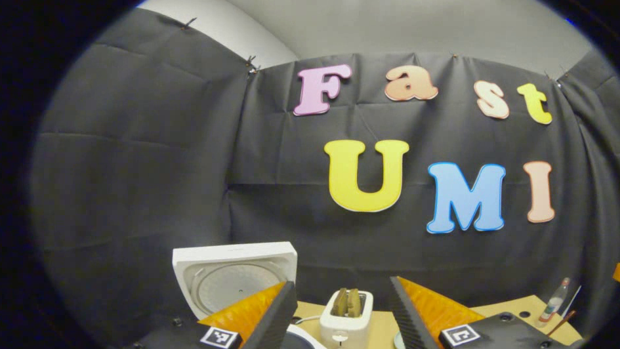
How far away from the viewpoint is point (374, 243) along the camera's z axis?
2.542 ft

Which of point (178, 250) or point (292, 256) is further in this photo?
point (292, 256)

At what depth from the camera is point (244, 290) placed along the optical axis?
0.381 m

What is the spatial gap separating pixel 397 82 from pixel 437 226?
0.776m

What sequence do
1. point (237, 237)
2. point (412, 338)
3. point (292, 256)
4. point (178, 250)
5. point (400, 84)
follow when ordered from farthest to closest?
point (237, 237)
point (400, 84)
point (292, 256)
point (178, 250)
point (412, 338)

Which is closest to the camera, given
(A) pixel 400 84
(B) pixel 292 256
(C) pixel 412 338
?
(C) pixel 412 338

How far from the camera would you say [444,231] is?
0.675m

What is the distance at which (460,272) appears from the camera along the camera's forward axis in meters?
0.604

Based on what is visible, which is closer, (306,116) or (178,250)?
(178,250)

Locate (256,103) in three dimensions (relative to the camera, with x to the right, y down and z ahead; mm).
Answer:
(-319, -471, 1132)

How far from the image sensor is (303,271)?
0.846m

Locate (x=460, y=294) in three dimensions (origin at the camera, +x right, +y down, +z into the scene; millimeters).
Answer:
(635, 582, 579)

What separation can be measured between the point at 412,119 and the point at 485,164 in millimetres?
393

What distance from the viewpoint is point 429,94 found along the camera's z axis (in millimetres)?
786

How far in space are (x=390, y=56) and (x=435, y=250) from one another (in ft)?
3.642

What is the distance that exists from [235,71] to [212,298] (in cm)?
129.1

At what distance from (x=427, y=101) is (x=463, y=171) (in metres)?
0.391

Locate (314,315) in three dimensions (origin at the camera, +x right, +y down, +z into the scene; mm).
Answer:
(-6, 645, 666)

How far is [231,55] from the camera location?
1.052 m

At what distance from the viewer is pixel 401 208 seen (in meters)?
0.761

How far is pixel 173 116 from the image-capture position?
777mm

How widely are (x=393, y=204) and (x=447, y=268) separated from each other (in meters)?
0.398
